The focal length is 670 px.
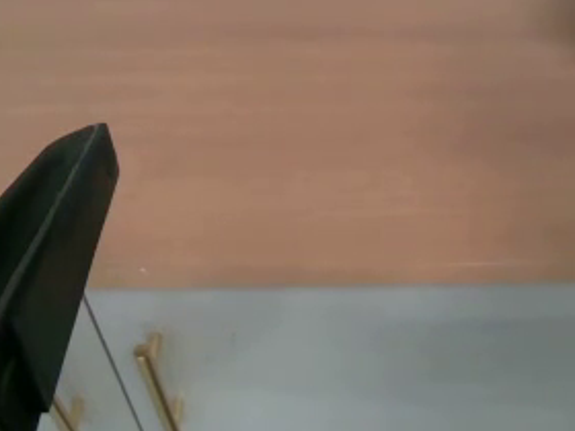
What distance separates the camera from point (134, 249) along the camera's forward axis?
404 millimetres

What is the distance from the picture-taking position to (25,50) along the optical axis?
0.551 metres

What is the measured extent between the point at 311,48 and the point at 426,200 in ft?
0.604

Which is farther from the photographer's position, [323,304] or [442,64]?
[442,64]

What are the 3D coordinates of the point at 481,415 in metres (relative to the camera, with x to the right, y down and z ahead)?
(0.160, 0.164, 0.552)

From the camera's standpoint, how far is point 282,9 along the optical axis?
1.889 feet

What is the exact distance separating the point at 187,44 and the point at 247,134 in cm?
12.7

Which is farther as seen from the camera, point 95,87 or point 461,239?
point 95,87

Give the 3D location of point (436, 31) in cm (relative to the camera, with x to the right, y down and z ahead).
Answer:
(12.5, -15.5, 54.4)

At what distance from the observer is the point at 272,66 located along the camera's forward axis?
0.520 metres

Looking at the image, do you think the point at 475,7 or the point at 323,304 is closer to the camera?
the point at 323,304

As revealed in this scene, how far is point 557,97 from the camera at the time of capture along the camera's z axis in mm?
480

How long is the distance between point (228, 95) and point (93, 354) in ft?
0.675

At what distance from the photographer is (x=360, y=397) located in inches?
20.27

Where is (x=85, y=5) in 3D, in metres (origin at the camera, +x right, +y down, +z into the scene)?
(-0.182, -0.191, 0.595)

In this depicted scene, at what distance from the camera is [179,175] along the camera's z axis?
443 millimetres

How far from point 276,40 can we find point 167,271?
0.242m

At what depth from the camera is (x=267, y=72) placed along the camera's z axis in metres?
0.514

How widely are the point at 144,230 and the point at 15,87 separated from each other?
194 mm

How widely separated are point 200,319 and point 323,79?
207mm

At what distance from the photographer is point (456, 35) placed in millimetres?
538
